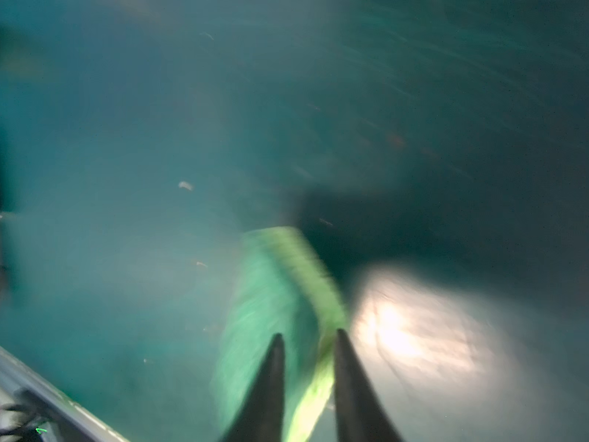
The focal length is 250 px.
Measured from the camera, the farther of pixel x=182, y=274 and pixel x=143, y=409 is pixel x=143, y=409.
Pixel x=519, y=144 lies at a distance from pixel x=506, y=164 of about 10 millimetres.
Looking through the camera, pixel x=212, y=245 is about 203 millimetres away.
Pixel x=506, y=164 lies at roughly 114 millimetres from the camera.
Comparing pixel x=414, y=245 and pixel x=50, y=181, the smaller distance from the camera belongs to pixel x=414, y=245.
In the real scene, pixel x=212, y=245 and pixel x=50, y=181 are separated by 267 millimetres, point to point.
